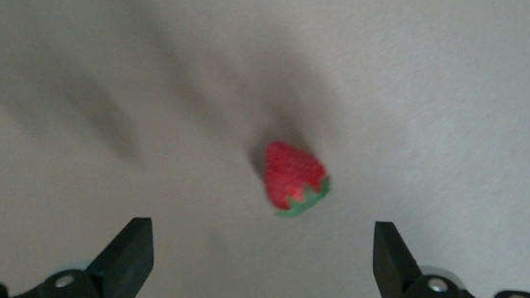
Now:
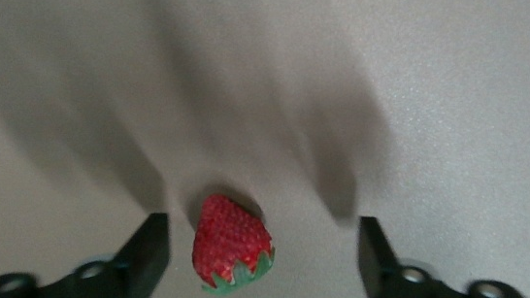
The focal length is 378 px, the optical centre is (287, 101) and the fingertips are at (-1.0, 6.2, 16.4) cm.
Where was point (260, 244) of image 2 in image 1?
[321, 170]
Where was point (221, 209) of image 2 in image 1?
[283, 149]
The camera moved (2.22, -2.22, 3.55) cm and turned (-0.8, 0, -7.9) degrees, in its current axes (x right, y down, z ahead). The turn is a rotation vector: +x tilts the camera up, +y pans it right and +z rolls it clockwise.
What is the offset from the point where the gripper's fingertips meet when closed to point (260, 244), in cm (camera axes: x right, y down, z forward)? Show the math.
Same point in image 1: (321, 170)
Lens distortion: small
With the camera's turn undone = (321, 170) rotated by (0.8, 0, 7.9) degrees = (311, 169)
Parallax in y = 169 - 244 = -75 px
Pixels from centre = 169 - 101 = 68 px
Depth = (focal length · move down - pixels from centre · move ahead) / parallax = (378 · (-2.22) - 68 · 3.55) / (-75) = (-839.16 - 241.4) / (-75) = -1080.56 / (-75) = 14.4 cm
Right of the camera = (x - centre x) · depth / focal length = (260 - 287) · 14.4 / 378 = -1.0 cm
Down from the camera = (y - centre y) · depth / focal length = (244 - 101) · 14.4 / 378 = 5.4 cm
From the fingertips = (right, down, depth) - fingertips = (-1.0, 5.4, 14.4) - (-1.0, 6.2, 16.4) = (0.0, -0.8, -2.0) cm
Would closing now pinch that exact spot? yes
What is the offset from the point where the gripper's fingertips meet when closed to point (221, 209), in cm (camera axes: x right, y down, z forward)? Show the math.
Same point in image 1: (283, 149)
Lens distortion: small
With the camera's turn undone = (283, 149) rotated by (0.8, 0, 7.9) degrees = (277, 143)
Parallax in y = 143 - 209 = -66 px
Pixels from centre = 143 - 101 = 42 px
Depth = (focal length · move down - pixels from centre · move ahead) / parallax = (378 · (-2.22) - 42 · 3.55) / (-66) = (-839.16 - 149.1) / (-66) = -988.26 / (-66) = 15.0 cm
Right of the camera = (x - centre x) · depth / focal length = (221 - 287) · 15.0 / 378 = -2.6 cm
Down from the camera = (y - centre y) · depth / focal length = (209 - 101) · 15.0 / 378 = 4.3 cm
From the fingertips = (right, down, depth) - fingertips = (-2.6, 4.3, 15.0) - (-1.0, 6.2, 16.4) = (-1.6, -1.9, -1.4) cm
Would closing now pinch that exact spot? no
